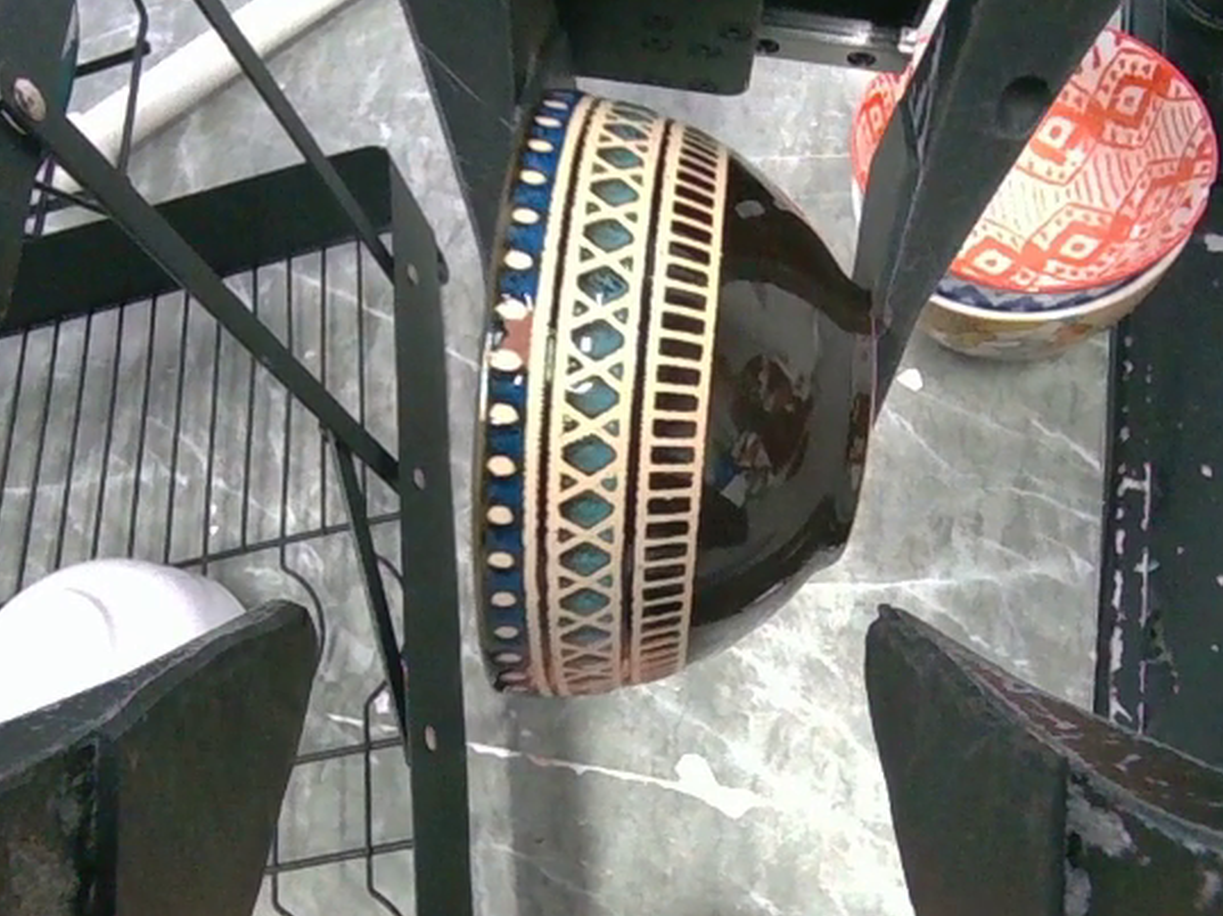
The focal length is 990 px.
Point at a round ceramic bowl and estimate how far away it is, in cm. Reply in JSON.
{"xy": [679, 379], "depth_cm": 14.0}
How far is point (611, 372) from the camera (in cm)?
13.7
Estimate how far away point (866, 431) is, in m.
0.165
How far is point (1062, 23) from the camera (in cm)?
13.7
